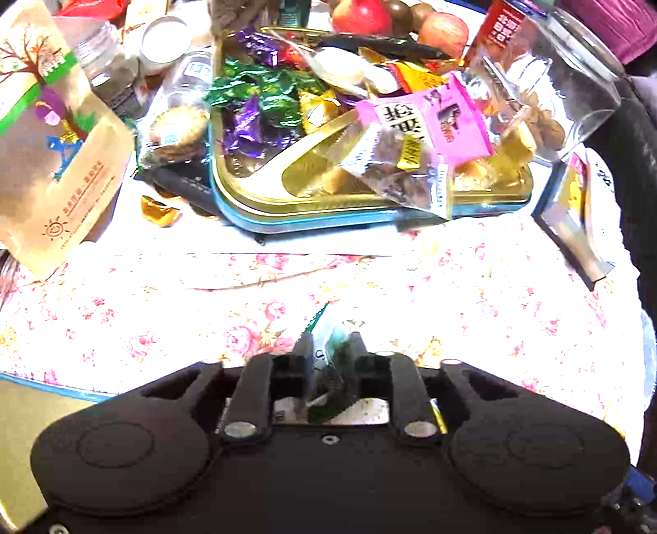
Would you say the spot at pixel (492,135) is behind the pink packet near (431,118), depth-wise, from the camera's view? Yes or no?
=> yes
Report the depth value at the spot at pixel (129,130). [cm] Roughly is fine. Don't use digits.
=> twenty-one centimetres
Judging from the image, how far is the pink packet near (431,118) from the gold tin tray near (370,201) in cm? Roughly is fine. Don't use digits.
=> eight centimetres
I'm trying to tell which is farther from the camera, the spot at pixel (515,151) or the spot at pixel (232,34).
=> the spot at pixel (515,151)
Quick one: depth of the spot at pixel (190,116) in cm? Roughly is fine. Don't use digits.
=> twenty centimetres
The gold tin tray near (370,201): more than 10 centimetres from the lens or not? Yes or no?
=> yes
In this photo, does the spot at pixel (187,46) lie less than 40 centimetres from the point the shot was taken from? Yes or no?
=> yes
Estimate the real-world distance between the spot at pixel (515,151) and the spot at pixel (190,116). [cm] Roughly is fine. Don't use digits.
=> twenty-nine centimetres
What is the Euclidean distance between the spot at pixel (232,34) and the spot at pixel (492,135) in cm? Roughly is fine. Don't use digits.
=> twenty-six centimetres
